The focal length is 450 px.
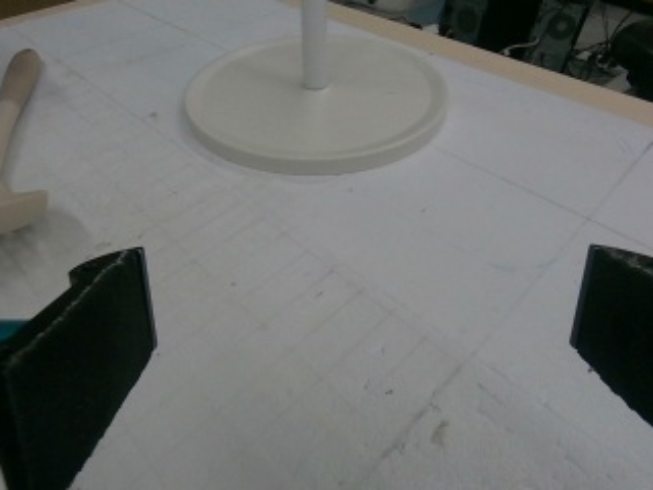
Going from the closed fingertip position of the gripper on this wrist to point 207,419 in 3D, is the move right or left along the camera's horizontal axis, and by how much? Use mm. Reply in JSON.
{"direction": "left", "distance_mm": 54}

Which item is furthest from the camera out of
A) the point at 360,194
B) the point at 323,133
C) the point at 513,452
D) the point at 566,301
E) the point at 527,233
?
the point at 323,133

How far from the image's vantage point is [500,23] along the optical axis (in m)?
1.530

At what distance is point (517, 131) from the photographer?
0.324m

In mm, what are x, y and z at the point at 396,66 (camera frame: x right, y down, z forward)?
(59, -152, 377)

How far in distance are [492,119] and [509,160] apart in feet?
0.172

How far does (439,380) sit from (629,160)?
22.1 cm

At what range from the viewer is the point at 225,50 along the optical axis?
43.5 cm

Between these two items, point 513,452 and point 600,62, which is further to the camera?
point 600,62

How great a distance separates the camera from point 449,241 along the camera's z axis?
247mm

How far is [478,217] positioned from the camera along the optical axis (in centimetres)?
26.1

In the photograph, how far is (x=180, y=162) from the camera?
301mm

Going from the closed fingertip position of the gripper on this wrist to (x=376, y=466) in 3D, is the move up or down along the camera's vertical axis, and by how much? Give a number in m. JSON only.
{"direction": "down", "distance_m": 0.076}

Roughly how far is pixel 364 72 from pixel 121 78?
218 mm

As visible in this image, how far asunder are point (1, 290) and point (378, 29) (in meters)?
0.426

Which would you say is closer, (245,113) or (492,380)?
(492,380)

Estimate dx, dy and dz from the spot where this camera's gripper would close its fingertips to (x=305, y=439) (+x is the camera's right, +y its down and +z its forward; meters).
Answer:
(-0.014, 0.069, 0.059)

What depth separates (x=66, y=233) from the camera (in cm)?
25.2

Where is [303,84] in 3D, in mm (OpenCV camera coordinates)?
(-19, -129, 356)

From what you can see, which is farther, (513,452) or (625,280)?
(513,452)

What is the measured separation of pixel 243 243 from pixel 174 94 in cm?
19.5

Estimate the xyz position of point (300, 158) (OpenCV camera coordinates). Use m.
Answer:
(-0.017, -0.056, 0.286)

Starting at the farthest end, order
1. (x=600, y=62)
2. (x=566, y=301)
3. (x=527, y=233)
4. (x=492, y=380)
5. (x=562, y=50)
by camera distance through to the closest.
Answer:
(x=600, y=62) > (x=562, y=50) > (x=527, y=233) > (x=566, y=301) > (x=492, y=380)

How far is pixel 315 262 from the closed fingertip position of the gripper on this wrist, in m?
0.124

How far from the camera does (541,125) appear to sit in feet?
1.083

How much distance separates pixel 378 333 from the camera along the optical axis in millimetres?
205

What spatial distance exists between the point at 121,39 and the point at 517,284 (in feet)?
1.486
